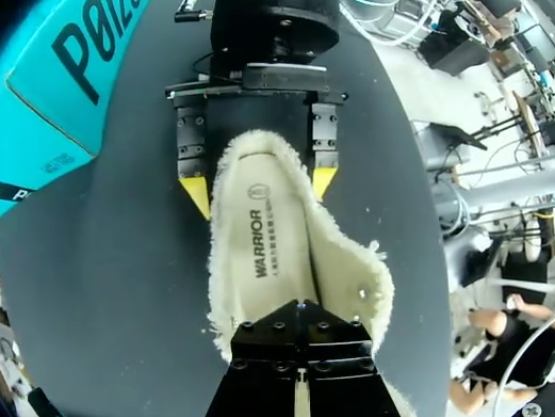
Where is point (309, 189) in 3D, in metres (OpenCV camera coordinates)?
(0.024, -0.014, 0.166)

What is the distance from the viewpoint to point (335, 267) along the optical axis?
132mm

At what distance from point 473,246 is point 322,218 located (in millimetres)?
1107

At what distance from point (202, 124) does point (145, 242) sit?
11.4 centimetres

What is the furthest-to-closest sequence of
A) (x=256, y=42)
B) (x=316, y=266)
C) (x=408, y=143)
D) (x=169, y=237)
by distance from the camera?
(x=408, y=143) → (x=169, y=237) → (x=316, y=266) → (x=256, y=42)

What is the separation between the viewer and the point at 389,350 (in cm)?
20.2

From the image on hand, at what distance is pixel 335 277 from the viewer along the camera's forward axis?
0.133 metres

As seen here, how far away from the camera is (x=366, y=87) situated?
9.90 inches

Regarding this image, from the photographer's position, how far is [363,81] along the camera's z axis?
252 mm

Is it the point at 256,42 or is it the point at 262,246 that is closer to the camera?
the point at 256,42

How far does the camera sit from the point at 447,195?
2.516 ft

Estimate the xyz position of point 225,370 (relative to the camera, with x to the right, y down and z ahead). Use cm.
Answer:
(-5.4, 15.0, 16.8)

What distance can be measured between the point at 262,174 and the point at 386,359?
248mm

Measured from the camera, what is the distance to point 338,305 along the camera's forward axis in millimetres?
132

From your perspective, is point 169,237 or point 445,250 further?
point 445,250

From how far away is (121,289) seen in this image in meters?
0.164

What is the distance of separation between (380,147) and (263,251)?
181 millimetres

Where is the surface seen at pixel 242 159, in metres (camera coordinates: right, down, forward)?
(-0.028, -0.038, 0.171)

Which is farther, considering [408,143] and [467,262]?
[467,262]

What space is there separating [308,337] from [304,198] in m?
0.111

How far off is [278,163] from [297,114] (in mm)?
82

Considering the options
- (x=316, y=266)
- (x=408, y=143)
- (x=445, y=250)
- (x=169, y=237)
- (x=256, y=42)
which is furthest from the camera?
(x=445, y=250)

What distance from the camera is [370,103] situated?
0.810 feet
